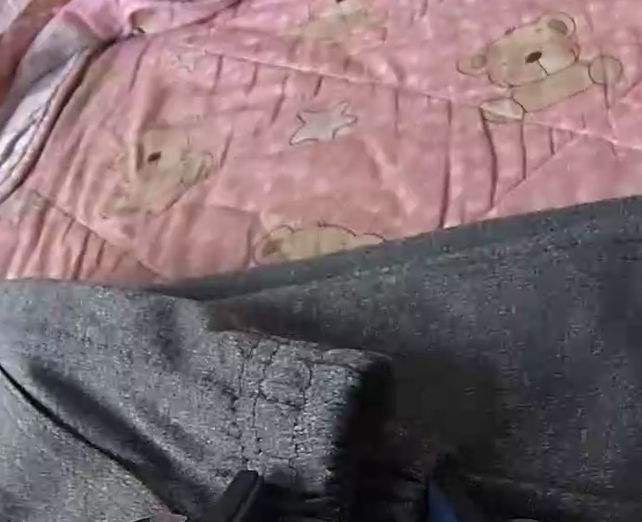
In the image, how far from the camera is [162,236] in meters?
0.309

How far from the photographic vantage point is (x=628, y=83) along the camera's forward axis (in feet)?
0.853

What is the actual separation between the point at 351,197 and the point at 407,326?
10.8 centimetres

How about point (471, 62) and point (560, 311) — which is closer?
point (560, 311)

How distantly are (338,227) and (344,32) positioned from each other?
0.135m

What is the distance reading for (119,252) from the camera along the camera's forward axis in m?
0.316

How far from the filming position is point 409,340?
0.176m

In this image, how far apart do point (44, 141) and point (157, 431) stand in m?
0.294

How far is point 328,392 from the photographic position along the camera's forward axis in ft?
0.480

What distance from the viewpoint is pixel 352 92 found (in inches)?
12.58

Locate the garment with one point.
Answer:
[518,333]

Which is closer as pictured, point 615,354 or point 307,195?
point 615,354

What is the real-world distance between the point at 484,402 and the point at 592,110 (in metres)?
0.153

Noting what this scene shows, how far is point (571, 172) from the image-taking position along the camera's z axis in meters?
0.243

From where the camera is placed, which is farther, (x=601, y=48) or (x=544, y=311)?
(x=601, y=48)

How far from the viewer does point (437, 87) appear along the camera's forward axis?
0.978 feet

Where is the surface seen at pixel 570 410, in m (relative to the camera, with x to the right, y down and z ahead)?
(0.059, 0.035, 0.153)

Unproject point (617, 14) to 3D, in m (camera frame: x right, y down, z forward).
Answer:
(0.136, -0.120, 0.287)
